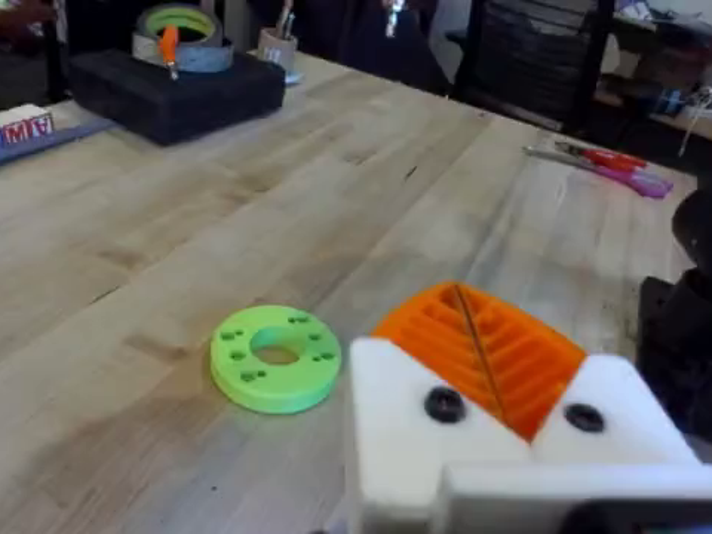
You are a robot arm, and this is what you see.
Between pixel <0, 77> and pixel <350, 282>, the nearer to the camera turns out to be pixel <350, 282>.
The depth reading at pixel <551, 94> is 1702 mm.
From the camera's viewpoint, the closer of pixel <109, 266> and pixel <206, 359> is pixel <206, 359>.
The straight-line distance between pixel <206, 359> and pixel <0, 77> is 3257 mm.
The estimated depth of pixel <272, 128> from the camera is 722 mm.
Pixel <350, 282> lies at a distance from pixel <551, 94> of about 1470 mm.
